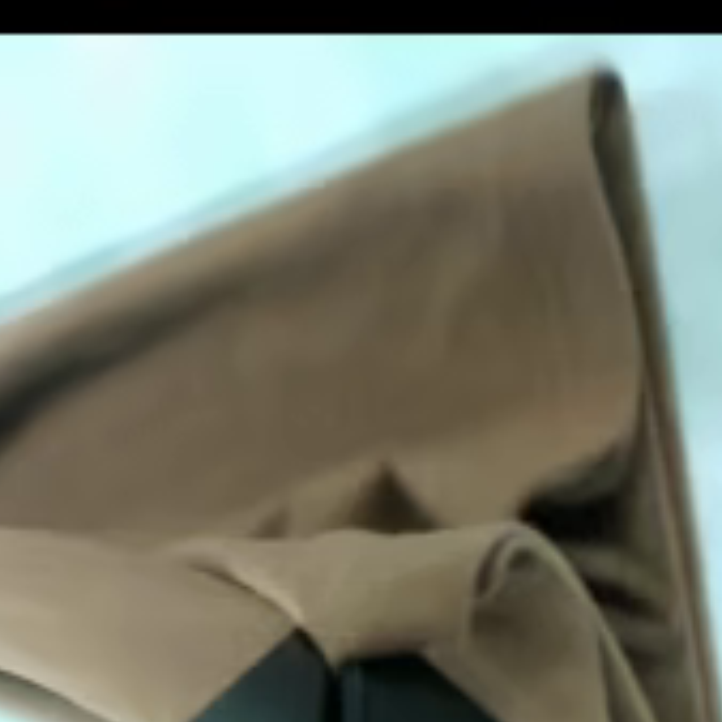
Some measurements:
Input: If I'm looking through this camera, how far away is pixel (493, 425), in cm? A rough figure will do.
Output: 23 centimetres
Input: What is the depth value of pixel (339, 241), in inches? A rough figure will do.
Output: 10 inches
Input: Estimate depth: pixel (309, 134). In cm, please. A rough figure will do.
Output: 26 centimetres
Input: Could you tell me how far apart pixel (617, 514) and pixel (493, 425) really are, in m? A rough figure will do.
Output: 0.04 metres
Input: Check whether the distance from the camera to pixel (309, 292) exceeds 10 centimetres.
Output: yes
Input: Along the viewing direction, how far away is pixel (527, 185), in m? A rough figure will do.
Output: 0.22 metres
